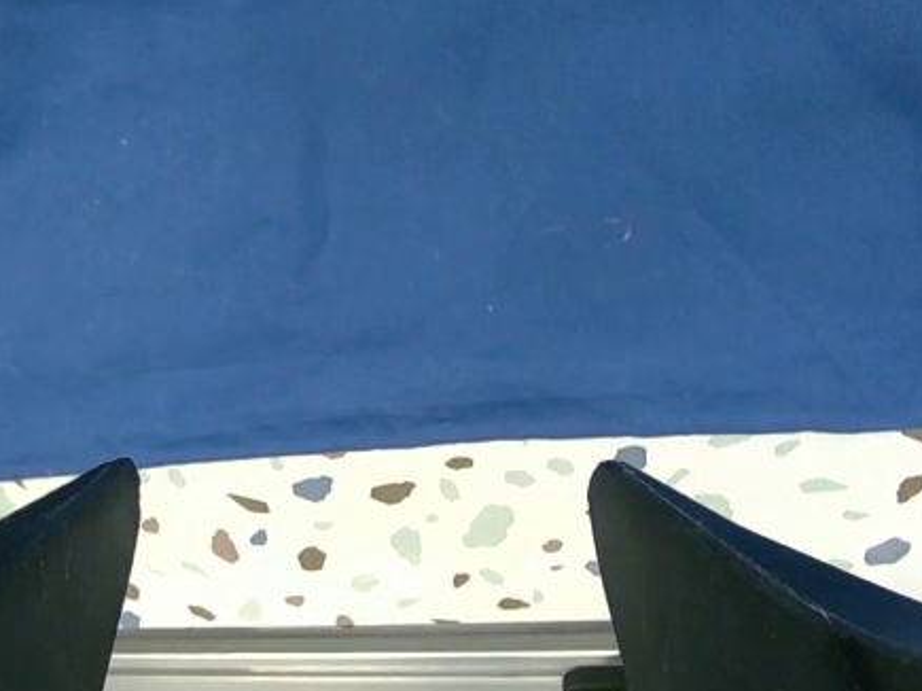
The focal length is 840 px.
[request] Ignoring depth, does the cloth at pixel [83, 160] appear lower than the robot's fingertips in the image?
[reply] no
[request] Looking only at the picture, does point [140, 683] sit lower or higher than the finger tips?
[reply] lower
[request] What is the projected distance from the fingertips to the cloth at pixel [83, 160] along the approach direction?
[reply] 0.132m
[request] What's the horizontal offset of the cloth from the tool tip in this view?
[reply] left: 0.087m
